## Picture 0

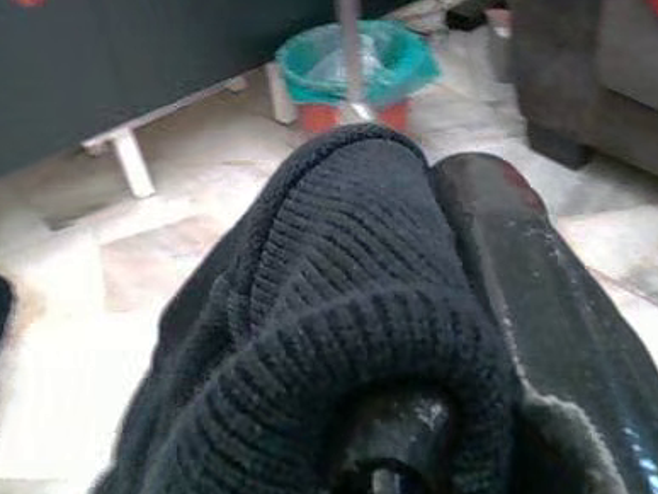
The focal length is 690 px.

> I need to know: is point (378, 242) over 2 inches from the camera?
Yes.
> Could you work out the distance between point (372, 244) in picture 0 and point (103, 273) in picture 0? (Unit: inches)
51.2 inches.
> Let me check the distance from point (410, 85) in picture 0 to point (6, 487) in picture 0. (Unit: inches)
35.0 inches.
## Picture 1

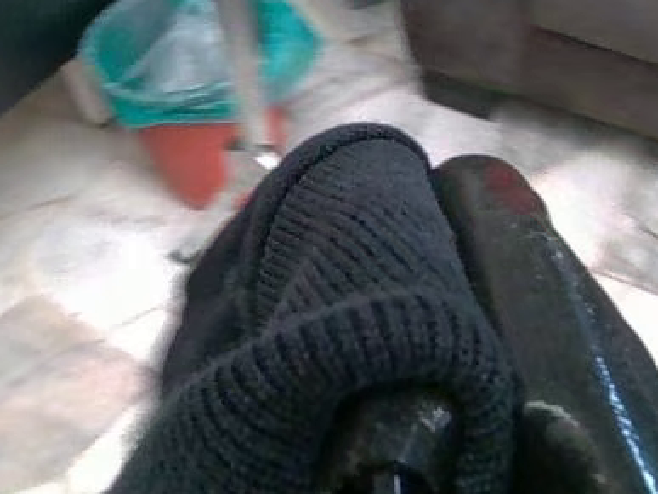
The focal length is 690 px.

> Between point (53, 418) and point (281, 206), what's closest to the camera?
Point (281, 206).
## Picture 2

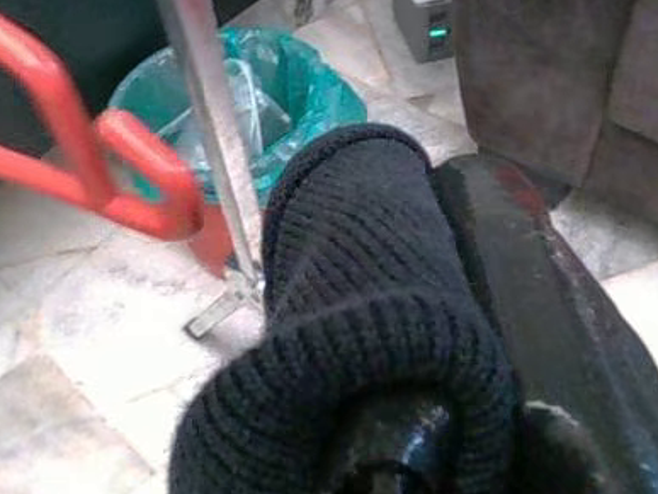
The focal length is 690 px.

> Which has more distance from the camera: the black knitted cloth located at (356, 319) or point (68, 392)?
Point (68, 392).
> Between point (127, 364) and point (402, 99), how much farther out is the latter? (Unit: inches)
9.8 inches.
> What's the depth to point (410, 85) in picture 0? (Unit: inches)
47.3 inches.
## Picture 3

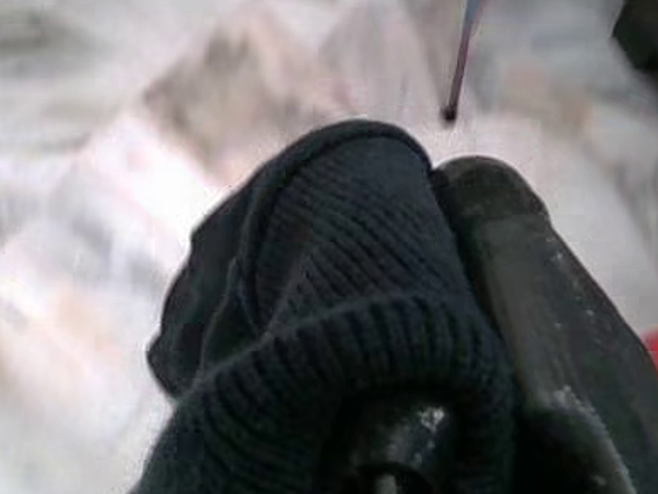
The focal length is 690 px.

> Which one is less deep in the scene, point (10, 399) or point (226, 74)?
Point (10, 399).
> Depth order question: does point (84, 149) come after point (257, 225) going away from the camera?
Yes.
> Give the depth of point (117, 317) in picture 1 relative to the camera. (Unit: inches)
36.9 inches.
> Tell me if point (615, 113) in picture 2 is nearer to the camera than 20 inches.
No.
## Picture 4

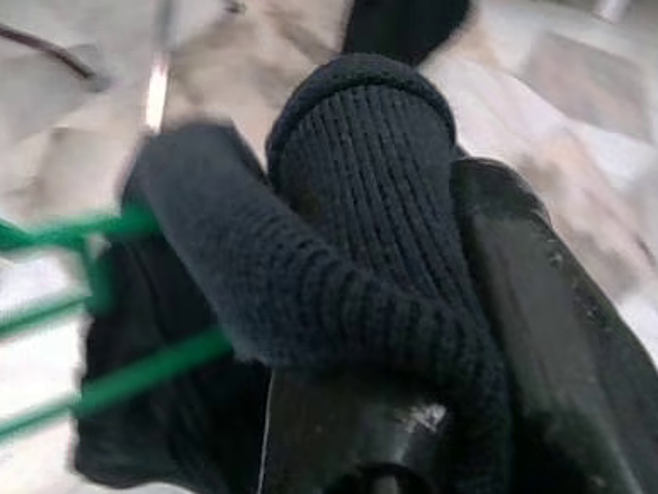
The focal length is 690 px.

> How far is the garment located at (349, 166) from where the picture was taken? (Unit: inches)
2.7 inches.
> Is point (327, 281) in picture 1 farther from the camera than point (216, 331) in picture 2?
No.
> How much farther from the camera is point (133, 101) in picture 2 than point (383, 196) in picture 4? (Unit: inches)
30.1 inches.
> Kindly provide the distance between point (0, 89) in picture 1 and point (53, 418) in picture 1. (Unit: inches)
16.4 inches.
